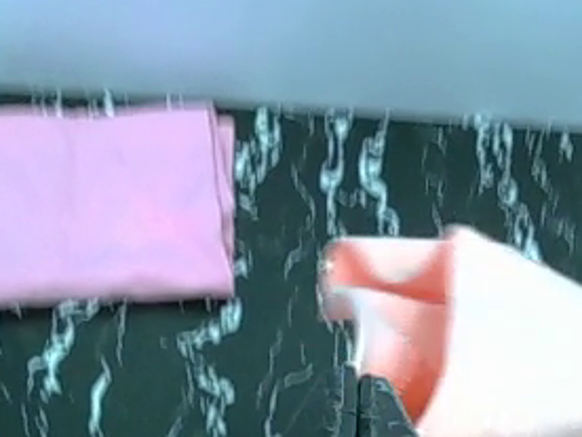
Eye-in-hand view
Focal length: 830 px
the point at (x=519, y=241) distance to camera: 0.774 m
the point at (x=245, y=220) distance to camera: 0.770 m
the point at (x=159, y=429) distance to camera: 0.630 m
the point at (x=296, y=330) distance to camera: 0.695 m
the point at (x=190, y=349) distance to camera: 0.677 m
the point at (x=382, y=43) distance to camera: 0.806 m
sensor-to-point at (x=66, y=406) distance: 0.639 m
